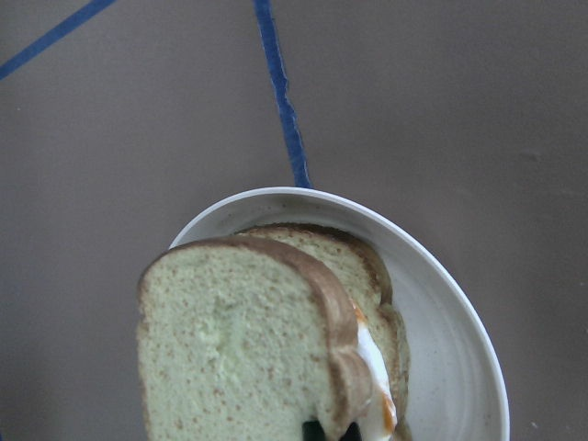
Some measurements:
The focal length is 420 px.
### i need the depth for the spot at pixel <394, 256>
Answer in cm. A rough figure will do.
21cm.

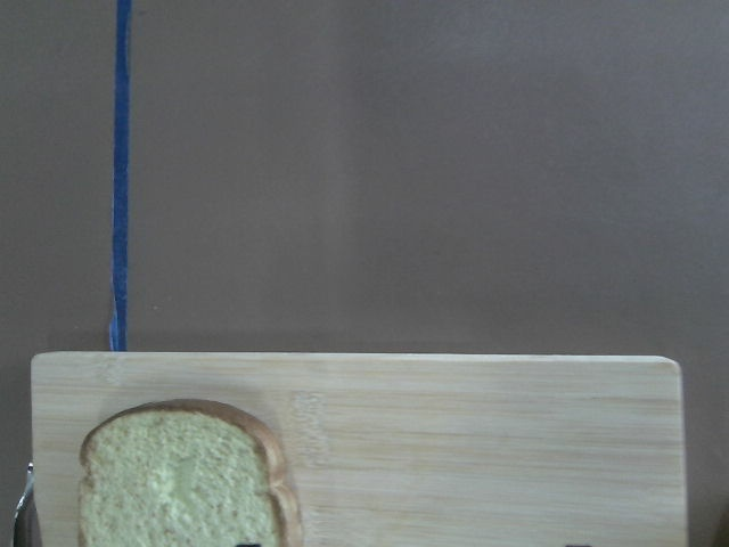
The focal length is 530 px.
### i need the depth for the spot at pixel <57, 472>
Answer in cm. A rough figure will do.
30cm.

